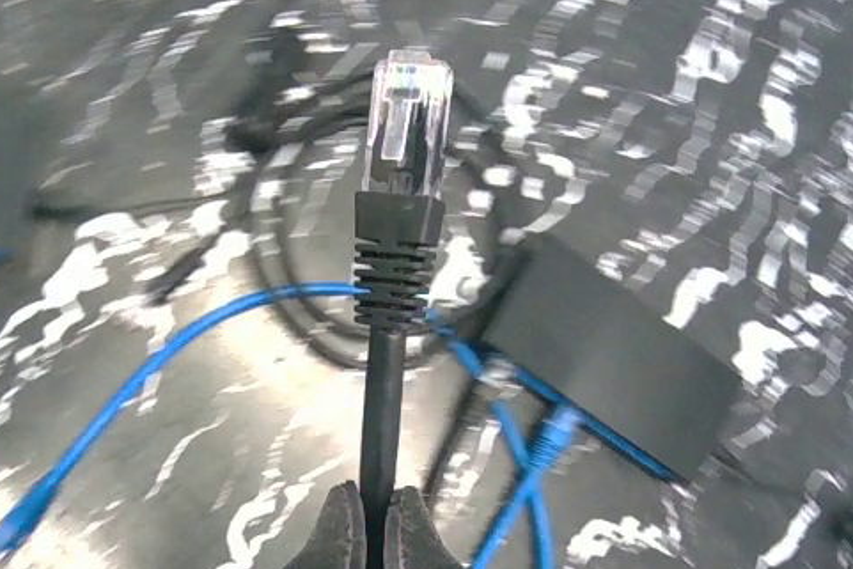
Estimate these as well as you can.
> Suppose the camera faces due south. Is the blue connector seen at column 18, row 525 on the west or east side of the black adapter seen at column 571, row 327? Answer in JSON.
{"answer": "east"}
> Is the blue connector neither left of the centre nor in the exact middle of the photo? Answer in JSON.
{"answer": "no"}
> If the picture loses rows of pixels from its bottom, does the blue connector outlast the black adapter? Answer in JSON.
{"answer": "no"}
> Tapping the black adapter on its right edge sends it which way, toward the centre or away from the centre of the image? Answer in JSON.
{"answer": "toward the centre"}
